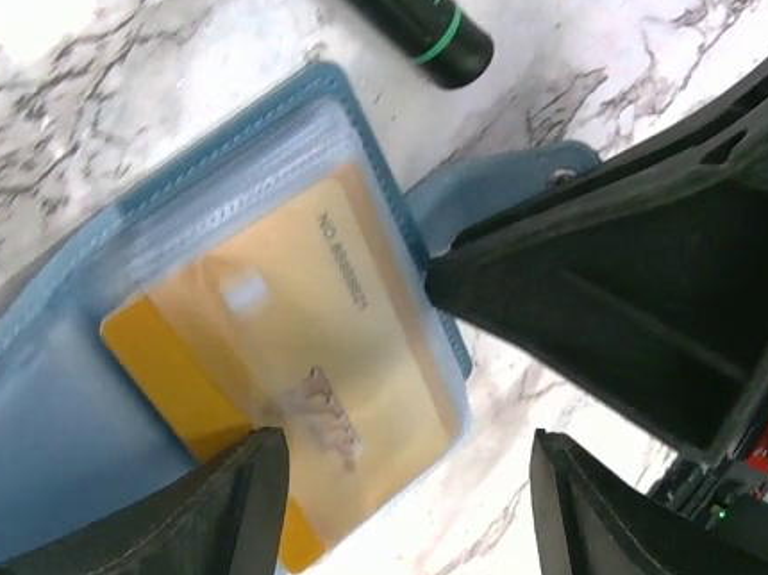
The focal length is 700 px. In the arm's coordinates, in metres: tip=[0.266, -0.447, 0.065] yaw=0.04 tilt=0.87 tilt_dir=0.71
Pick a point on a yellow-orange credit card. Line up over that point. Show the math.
Yellow-orange credit card: pixel (283, 390)
Where the gripper would land: (345, 412)
Offset right in the picture ~ -0.016 m
Offset up in the picture ~ 0.011 m
Picture right, in the arm's axes = (cos(yaw), sin(yaw)) = (cos(0.04), sin(0.04)) = (0.999, 0.040)
Picture up, in the arm's axes = (-sin(yaw), cos(yaw)) = (-0.040, 0.999)
Move = offset right * picture right + offset up * picture up = -0.016 * (0.999, 0.040) + 0.011 * (-0.040, 0.999) = (-0.016, 0.010) m
New position = tip + move = (0.266, -0.447) + (-0.016, 0.010) = (0.250, -0.437) m
Length of the move = sqrt((-0.016)**2 + 0.010**2) = 0.019 m
Lined up before the move (within 0.02 m)? 0.019 < 0.02, so yes
